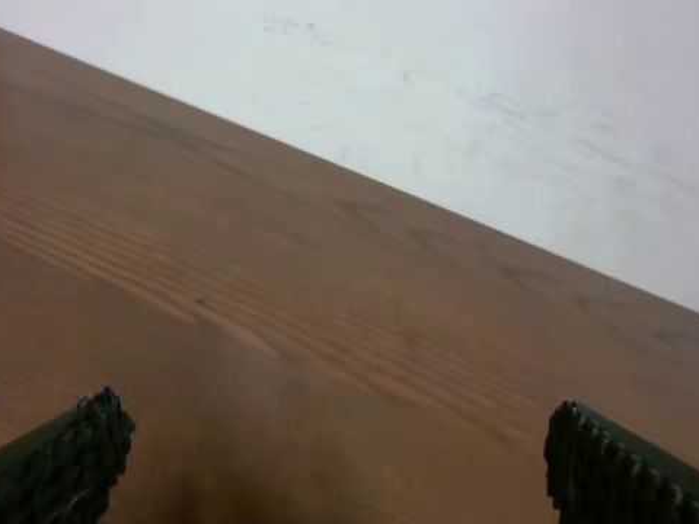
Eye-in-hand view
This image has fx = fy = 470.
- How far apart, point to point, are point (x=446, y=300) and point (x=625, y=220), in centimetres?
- Roughly 29.4 cm.
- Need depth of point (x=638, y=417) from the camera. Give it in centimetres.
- 41.4 cm.
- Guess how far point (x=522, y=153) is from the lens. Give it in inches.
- I'd say 22.3 in.
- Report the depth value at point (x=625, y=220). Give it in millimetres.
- 586 mm or so.
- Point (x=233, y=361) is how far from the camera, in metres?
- The camera is 0.306 m from point (x=233, y=361).
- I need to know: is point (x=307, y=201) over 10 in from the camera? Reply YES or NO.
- YES
